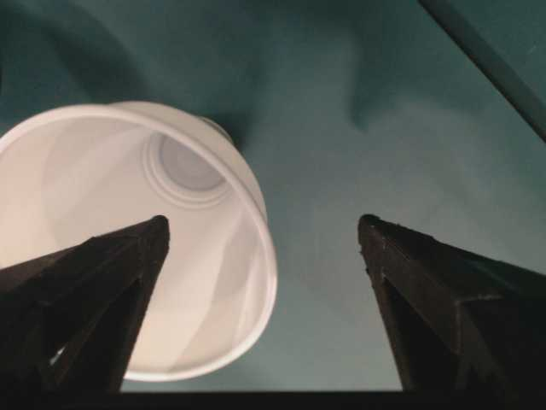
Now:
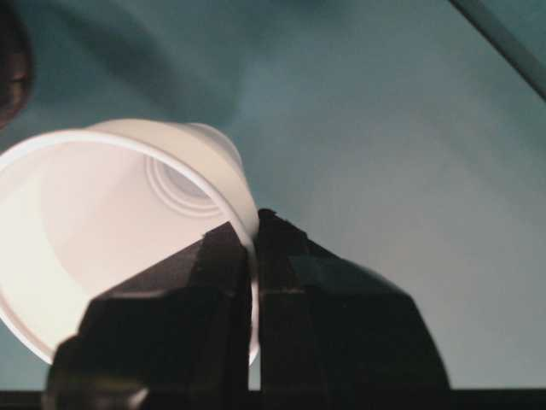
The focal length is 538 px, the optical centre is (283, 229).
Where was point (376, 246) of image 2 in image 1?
[358, 291]
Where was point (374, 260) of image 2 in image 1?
[356, 307]
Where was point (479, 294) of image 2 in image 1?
hidden
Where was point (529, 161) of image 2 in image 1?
[528, 206]
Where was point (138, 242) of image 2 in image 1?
hidden
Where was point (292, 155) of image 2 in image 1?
[267, 190]
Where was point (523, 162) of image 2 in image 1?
[521, 207]
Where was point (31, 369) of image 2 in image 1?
out of view
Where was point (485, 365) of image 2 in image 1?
out of view
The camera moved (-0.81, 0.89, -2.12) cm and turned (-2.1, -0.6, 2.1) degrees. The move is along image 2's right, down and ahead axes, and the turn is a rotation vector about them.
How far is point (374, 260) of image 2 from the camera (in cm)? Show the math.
Same point in image 1: (356, 307)
Lens distortion: small
Without the rotation = (356, 307) rotated by (2.1, 0.6, -2.1) degrees = (364, 284)
Shift in y = 284 - 260 = 24 px
Pixels from centre = 284 - 229 = 55 px
Depth = (focal length * move down - pixels from centre * move ahead) / shift = (538 * 0.89 - 55 * (-2.12)) / 24 = (478.82 - (-116.6)) / 24 = 595.42 / 24 = 24.8 cm
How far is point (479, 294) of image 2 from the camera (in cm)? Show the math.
Same point in image 1: hidden, so can't triangulate
Estimated depth: about 24.9 cm
